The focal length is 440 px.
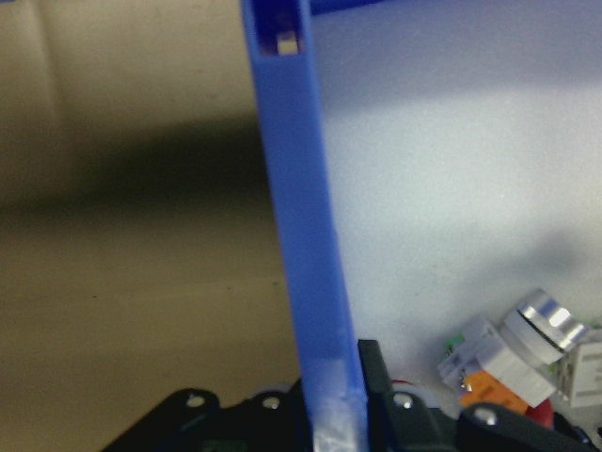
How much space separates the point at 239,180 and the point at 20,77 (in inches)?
6.94

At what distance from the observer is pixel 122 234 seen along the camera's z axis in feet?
1.160

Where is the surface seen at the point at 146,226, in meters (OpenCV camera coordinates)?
(-0.128, 0.000, 0.351)

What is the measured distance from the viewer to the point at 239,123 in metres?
0.329

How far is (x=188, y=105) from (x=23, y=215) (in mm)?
162

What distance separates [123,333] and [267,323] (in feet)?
0.414

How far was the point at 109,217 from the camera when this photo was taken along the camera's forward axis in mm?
350

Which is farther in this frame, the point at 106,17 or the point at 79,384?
the point at 79,384

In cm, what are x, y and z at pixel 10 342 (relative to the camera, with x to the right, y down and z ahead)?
(-25.9, 10.2, 38.2)

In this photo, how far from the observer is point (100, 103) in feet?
1.066

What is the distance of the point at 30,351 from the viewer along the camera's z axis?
0.384 metres

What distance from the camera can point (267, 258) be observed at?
1.178 ft

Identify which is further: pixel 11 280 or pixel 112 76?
pixel 11 280

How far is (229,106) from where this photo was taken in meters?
0.325

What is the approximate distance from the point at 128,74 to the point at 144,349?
0.753ft

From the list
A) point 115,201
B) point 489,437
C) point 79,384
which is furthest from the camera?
point 79,384

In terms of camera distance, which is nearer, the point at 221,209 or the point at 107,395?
the point at 221,209

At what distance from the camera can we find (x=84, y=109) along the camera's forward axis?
32.6cm

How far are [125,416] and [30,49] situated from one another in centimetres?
31.9

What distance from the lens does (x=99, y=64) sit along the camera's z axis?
317 mm

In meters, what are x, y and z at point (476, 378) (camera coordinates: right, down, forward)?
(0.120, 0.106, 0.305)

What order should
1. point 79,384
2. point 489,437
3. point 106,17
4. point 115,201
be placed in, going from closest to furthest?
1. point 489,437
2. point 106,17
3. point 115,201
4. point 79,384

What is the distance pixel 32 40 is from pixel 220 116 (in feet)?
0.471
